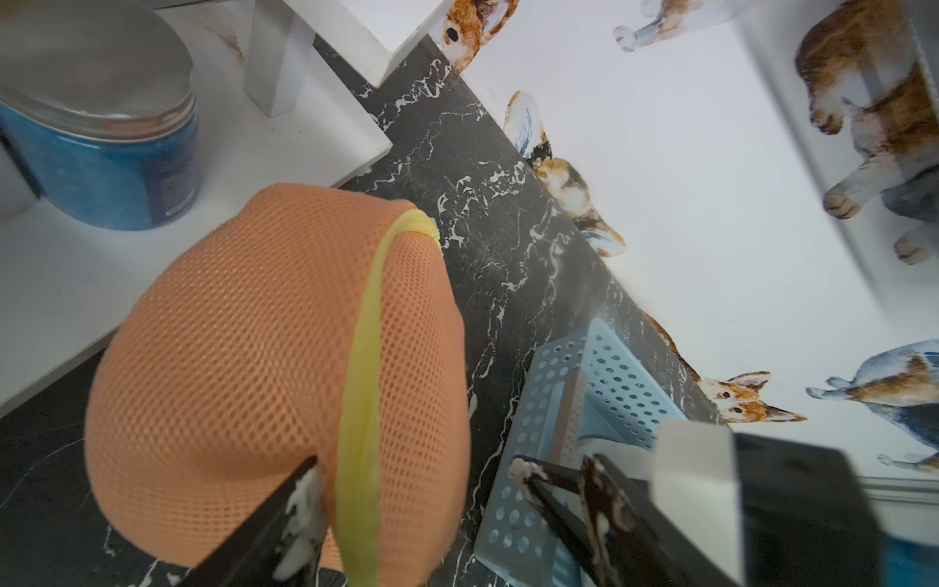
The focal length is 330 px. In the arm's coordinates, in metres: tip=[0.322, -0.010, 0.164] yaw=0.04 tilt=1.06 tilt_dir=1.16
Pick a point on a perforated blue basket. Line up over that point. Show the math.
Perforated blue basket: pixel (627, 404)
Spot straight below the gripper: (310, 460)
Gap right in the image ≈ 0.303 m
Gap up in the image ≈ 0.046 m
Image right, in the arm's axes = (cos(yaw), sin(yaw)) = (cos(0.04), sin(0.04)) = (0.999, 0.040)
Image up, in the arm's axes = (-sin(yaw), cos(yaw)) = (-0.040, 0.999)
Move = gap right × image right + gap up × image up = 0.303 × (0.999, 0.040) + 0.046 × (-0.040, 0.999) = (0.301, 0.058) m
Goal = tip + move = (0.322, -0.010) + (0.301, 0.058) = (0.623, 0.048) m
Distance to move = √(0.301² + 0.058²) = 0.307 m
Already lined up (within 0.02 m)? 0.307 ≥ 0.02, so no
